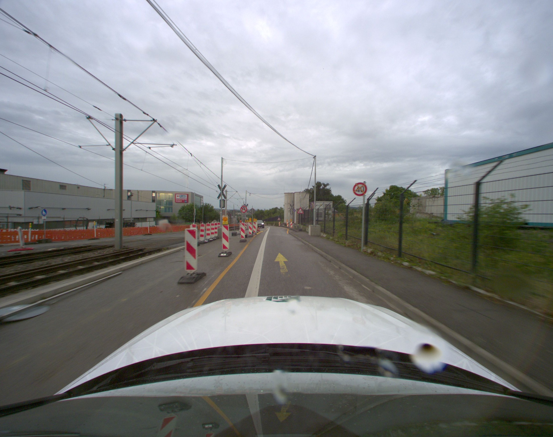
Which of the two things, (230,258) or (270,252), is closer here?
(230,258)

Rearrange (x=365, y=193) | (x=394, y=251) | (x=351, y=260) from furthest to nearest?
(x=365, y=193)
(x=394, y=251)
(x=351, y=260)

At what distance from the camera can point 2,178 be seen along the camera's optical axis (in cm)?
3788

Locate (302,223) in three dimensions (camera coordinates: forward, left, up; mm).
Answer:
(28274, -3021, -847)

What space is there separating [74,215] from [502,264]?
53507 mm

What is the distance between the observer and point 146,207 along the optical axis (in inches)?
2357

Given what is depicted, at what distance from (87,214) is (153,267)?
47.6 m

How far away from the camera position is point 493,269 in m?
4.43

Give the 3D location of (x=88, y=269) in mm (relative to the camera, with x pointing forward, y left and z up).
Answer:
(6911, 6425, -1712)

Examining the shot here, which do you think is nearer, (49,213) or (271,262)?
(271,262)

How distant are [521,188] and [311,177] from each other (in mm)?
14533

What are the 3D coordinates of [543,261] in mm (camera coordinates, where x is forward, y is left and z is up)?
(4505, -5724, -951)

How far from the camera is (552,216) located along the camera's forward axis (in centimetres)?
684

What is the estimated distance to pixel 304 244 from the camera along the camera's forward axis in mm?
12185

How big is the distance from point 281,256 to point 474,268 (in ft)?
19.0

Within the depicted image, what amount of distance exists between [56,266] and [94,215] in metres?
46.1

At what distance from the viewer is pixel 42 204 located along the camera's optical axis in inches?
1262

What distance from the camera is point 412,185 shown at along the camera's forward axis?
6.63m

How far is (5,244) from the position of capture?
15507 mm

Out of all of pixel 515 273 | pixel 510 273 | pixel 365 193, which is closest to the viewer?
pixel 515 273

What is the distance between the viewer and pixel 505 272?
3.74m

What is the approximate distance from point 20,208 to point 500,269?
1926 inches

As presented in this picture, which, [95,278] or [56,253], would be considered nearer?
[95,278]
